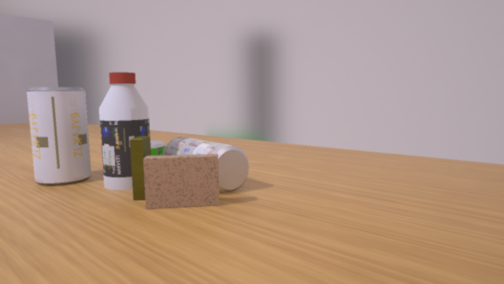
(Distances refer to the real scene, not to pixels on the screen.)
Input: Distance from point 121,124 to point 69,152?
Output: approx. 3.5 inches
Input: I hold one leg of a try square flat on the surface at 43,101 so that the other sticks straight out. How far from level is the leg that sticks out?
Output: approx. 0 deg
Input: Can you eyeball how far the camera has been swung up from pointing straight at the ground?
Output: approx. 83 deg
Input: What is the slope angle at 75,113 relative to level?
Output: approx. 90 deg
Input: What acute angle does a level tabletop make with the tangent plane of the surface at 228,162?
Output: approx. 90 deg
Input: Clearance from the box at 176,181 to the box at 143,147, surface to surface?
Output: approx. 0.7 inches
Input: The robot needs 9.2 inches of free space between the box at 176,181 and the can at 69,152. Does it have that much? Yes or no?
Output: no
